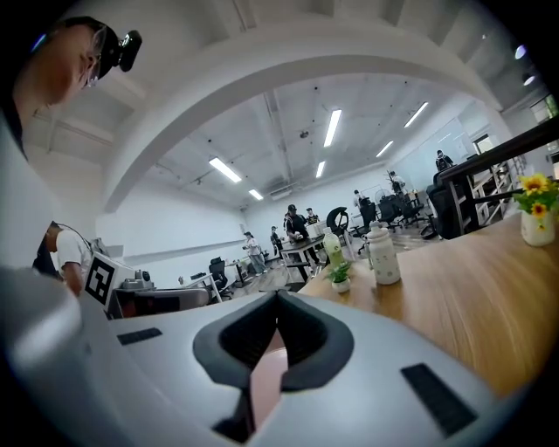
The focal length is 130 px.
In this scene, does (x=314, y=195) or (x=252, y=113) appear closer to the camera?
(x=252, y=113)

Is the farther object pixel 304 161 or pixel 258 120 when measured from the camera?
pixel 304 161

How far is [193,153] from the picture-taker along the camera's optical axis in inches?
95.48

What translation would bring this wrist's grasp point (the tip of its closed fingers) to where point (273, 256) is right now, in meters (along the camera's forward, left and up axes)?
(5.813, 0.238, -1.328)

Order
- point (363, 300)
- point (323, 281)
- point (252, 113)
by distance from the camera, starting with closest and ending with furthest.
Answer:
point (363, 300) → point (323, 281) → point (252, 113)

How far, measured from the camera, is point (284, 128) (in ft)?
9.64

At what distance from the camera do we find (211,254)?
365.7 centimetres

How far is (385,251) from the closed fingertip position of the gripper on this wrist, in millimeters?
373

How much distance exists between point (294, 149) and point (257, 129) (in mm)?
1828

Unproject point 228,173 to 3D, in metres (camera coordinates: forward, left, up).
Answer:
(2.939, 1.227, 1.280)

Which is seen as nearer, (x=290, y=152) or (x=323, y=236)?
(x=323, y=236)

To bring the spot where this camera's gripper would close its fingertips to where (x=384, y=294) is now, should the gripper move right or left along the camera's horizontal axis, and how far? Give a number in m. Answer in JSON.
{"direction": "right", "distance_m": 0.298}

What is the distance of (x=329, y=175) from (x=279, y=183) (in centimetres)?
237.3

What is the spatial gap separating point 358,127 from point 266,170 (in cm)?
372.0

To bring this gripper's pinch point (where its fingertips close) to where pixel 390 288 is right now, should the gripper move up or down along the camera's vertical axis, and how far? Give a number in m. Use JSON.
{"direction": "down", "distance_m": 0.127}

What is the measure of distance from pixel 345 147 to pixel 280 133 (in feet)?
11.04

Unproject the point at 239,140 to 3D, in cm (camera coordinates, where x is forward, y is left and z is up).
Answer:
(276.4, 94.7, 207.2)

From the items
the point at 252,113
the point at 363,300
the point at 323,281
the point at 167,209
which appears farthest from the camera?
the point at 167,209

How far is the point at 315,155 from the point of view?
15.948ft

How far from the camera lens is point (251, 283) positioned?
3.80 metres

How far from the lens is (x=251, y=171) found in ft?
13.97

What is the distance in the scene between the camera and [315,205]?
5757mm

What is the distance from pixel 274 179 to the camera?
544.7 centimetres

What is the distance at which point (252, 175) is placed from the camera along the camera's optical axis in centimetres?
454.2

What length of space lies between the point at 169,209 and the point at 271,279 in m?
3.20

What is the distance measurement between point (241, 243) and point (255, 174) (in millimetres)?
2885

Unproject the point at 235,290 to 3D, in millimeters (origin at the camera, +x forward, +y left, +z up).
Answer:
(3548, 1289, -1892)
